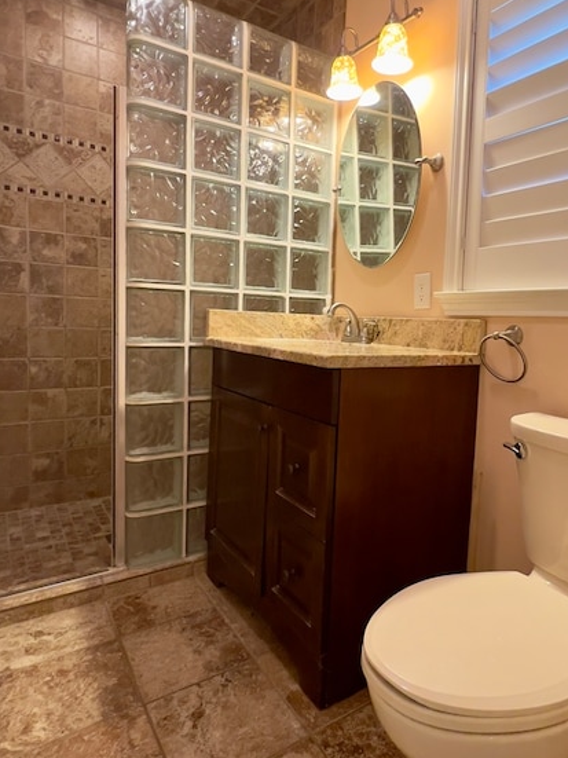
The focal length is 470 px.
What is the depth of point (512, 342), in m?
1.264
